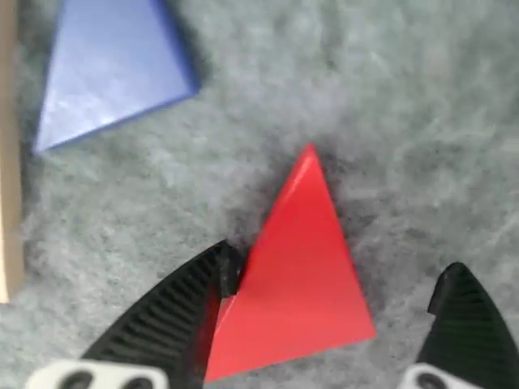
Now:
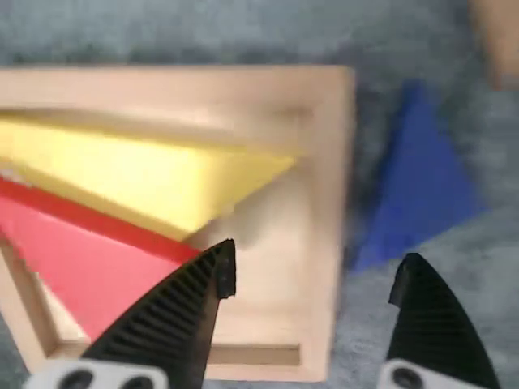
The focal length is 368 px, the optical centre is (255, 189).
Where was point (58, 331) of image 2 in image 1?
out of view
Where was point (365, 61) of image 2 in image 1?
out of view
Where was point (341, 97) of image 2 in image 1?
out of view
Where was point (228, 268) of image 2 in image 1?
on the gripper
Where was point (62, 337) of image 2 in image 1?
out of view
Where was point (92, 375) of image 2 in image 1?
on the gripper
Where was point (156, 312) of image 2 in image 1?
on the gripper
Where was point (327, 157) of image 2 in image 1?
out of view
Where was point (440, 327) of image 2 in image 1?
on the gripper
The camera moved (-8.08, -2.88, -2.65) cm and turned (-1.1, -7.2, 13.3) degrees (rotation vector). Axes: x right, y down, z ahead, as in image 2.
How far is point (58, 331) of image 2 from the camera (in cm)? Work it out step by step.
In image 1: out of view, so can't triangulate
Estimated depth ≈ 15.6 cm
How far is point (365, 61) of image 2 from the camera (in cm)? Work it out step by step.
In image 1: out of view, so can't triangulate
Estimated depth ≈ 10.6 cm
